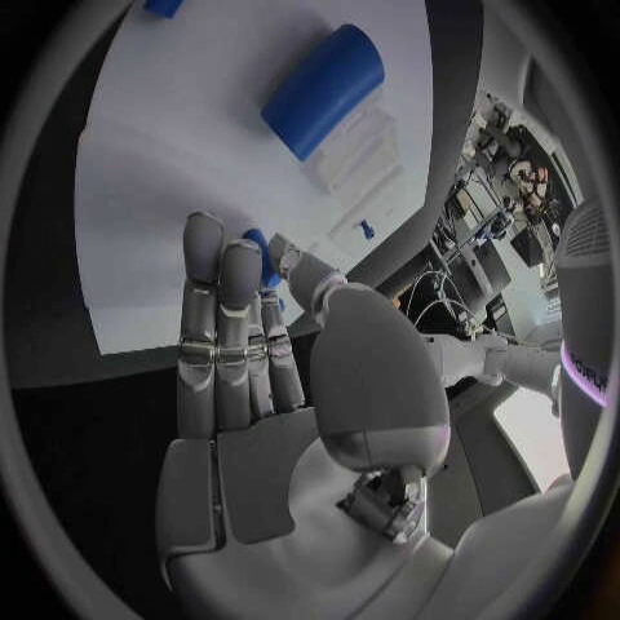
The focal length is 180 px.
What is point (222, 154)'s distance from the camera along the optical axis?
0.077m

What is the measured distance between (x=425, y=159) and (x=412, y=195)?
6.8cm

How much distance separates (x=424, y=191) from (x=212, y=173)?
317mm

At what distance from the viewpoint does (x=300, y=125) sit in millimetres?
63

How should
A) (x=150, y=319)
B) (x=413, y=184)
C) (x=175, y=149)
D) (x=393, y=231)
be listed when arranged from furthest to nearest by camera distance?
(x=393, y=231), (x=413, y=184), (x=150, y=319), (x=175, y=149)

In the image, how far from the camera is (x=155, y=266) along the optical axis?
0.101 m

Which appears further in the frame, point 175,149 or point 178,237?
point 178,237

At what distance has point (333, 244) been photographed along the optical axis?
0.239 metres

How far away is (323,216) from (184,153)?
0.139 m

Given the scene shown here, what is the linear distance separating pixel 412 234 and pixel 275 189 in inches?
16.67

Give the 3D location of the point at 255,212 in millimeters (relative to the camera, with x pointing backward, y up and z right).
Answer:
(-124, 61, -39)

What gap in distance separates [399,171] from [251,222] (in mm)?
177

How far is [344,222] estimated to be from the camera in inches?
8.01

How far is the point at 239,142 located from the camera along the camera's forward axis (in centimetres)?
7.7

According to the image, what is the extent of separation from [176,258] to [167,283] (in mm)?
26

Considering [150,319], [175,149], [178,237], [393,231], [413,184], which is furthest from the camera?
[393,231]

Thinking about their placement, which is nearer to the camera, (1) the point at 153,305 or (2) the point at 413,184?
(1) the point at 153,305

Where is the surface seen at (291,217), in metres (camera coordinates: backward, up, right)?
(-0.152, 0.068, -0.013)

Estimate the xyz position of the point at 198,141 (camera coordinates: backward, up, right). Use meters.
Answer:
(-0.063, 0.069, -0.055)

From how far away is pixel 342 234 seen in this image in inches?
8.92

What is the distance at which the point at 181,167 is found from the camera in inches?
2.66

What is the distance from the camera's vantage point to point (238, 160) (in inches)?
3.35

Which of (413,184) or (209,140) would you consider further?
(413,184)
